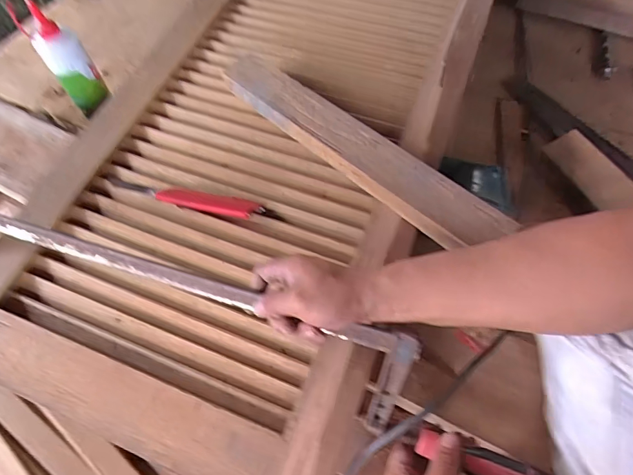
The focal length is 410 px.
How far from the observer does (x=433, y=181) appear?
1.613 ft

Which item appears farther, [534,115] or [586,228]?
[534,115]

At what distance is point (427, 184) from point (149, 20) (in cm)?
85.3

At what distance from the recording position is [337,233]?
52.1cm

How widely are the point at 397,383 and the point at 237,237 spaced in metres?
0.262

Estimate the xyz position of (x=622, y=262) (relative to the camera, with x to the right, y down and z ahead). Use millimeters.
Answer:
(223, 19, 300)

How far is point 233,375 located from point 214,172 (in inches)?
10.88

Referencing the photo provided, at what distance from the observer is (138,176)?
57.7 centimetres

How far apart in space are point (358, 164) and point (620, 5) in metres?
0.763

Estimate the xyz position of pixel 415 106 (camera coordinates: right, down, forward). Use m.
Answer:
(0.149, -0.197, 0.623)

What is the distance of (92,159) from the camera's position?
59.8cm

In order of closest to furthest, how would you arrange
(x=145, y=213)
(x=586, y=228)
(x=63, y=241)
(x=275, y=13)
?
(x=586, y=228) < (x=63, y=241) < (x=145, y=213) < (x=275, y=13)

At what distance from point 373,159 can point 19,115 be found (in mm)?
584

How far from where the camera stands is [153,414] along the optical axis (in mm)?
427

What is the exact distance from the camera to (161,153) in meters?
0.599

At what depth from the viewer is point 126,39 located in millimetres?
966

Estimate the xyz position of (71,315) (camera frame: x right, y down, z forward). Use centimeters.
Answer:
(-29.0, 9.2, 49.0)

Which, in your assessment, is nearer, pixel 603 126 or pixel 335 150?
pixel 335 150

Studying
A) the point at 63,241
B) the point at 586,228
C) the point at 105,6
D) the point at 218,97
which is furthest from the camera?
the point at 105,6

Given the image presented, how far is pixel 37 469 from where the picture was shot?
47.9 centimetres

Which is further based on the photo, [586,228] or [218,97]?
[218,97]

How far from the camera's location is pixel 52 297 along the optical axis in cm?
50.1

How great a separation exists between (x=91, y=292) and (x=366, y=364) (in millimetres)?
338
